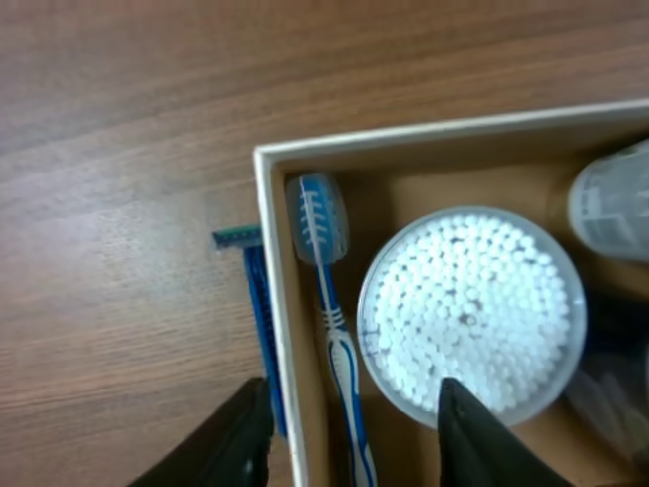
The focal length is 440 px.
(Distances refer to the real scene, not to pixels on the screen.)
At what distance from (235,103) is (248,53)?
0.028 meters

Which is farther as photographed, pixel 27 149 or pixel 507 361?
pixel 27 149

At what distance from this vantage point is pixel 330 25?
23.9cm

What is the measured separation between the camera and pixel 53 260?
254 mm

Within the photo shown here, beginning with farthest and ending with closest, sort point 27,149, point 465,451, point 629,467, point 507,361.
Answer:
1. point 27,149
2. point 629,467
3. point 507,361
4. point 465,451

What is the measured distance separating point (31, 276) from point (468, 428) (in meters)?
0.262

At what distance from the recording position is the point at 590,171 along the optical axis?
193 mm

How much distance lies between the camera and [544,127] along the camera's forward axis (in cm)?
14.7

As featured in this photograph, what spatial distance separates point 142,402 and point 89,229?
100 mm

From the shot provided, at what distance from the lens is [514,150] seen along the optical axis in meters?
0.189

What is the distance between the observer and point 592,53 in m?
0.226

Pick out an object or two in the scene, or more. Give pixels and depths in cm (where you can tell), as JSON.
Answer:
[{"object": "toothbrush", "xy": [329, 298]}, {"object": "blue razor", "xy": [262, 325], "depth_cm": 23.5}]

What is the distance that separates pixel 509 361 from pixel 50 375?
243 mm

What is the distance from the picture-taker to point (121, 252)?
25.0 cm

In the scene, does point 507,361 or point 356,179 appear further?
point 356,179

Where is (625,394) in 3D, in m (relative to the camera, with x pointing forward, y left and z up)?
(0.154, -0.112, -0.056)

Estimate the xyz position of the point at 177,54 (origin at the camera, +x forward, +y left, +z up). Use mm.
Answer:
(247, 80, 104)

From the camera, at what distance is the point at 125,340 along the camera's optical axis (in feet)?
0.821
